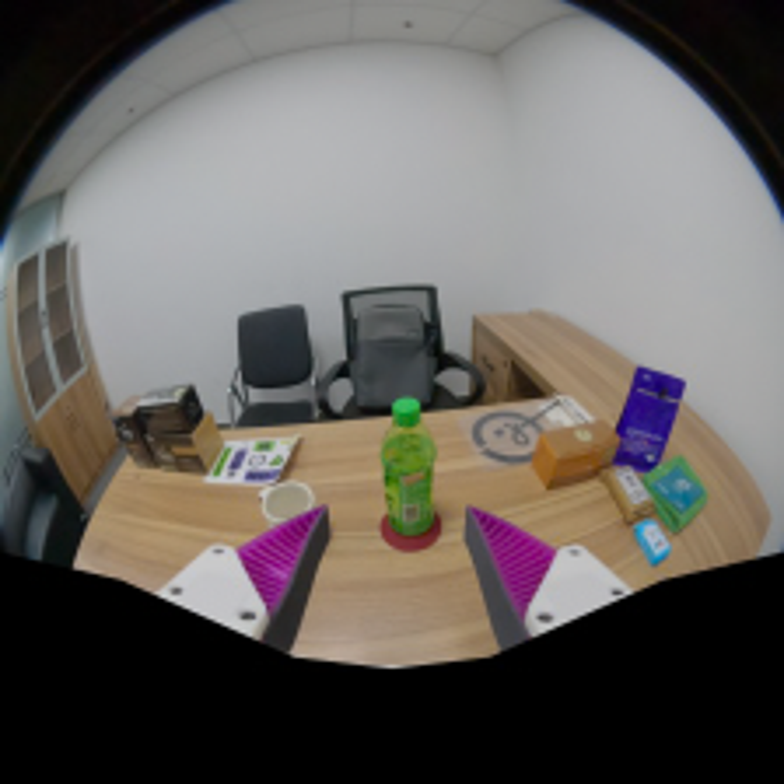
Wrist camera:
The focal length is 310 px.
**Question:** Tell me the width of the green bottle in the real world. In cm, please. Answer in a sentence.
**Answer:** A gripper closing on the green bottle needs an opening of about 5.3 centimetres.

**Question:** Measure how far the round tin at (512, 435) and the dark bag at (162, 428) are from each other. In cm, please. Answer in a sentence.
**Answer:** Going straight from the round tin to the dark bag covers 68.3 centimetres.

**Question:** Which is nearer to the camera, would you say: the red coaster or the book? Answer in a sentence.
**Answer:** Of the book and the red coaster, the one nearer the lens is the red coaster.

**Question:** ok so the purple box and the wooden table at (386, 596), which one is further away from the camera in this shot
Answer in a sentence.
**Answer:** Of the pair the purple box and the wooden table, the one farther out is the purple box.

